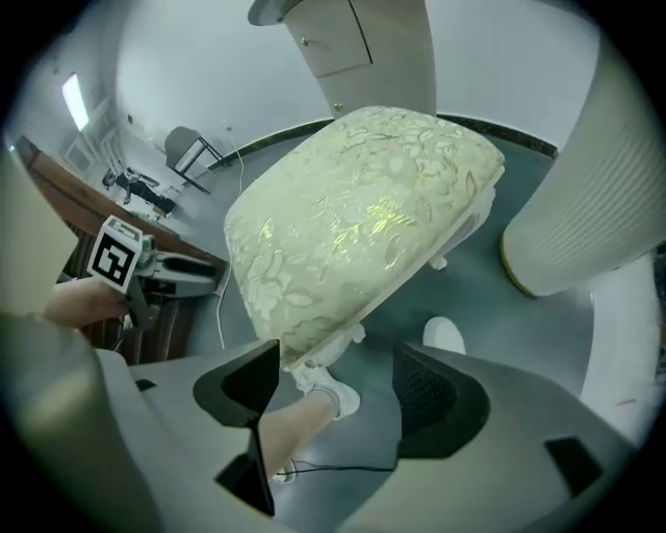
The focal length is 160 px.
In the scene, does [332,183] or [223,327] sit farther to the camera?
[223,327]

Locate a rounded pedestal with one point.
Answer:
[593,198]

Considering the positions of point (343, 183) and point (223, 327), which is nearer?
point (343, 183)

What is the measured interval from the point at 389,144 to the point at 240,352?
209 mm

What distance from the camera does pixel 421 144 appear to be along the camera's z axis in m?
0.123

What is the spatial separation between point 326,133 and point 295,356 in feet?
0.884

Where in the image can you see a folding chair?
(193,151)

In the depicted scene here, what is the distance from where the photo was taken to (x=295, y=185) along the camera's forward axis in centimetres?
15.9

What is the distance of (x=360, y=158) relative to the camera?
14.0cm

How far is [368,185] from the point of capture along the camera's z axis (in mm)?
124

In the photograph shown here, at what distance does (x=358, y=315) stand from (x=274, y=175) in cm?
20.3

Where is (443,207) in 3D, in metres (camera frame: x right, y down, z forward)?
(0.084, -0.045, 0.102)

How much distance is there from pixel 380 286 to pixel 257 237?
5.05 inches

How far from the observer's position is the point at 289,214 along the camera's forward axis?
5.71 inches

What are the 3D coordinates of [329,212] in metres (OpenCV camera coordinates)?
(-0.003, -0.045, 0.128)

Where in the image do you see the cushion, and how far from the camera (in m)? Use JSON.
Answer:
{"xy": [354, 225], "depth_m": 0.116}

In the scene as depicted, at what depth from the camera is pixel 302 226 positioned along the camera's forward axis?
134 mm

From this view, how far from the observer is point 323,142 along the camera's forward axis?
178 mm

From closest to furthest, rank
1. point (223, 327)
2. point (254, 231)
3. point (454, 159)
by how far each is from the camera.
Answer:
1. point (454, 159)
2. point (254, 231)
3. point (223, 327)

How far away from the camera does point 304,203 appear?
143mm
